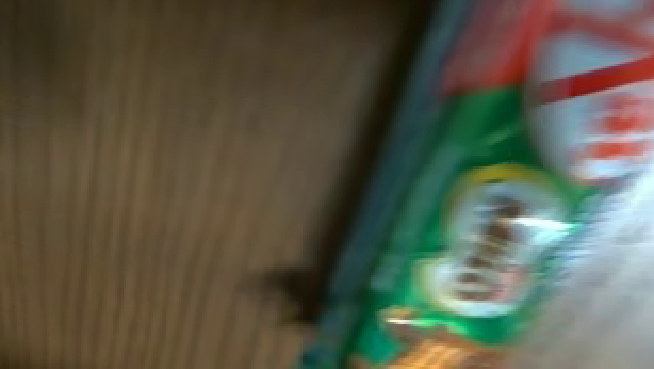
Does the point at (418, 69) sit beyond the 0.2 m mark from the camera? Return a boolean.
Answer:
false
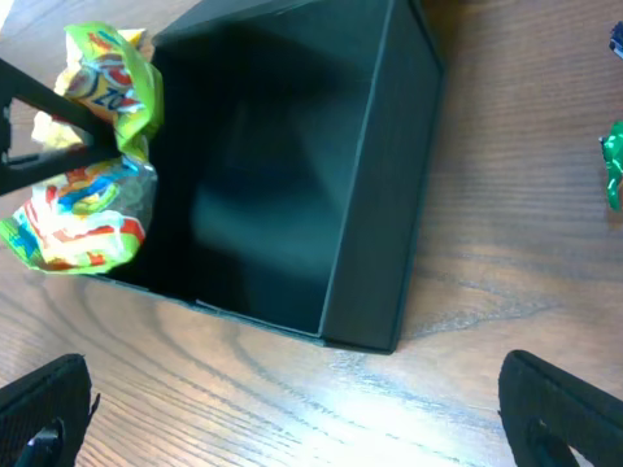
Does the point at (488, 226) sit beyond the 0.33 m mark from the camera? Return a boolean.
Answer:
false
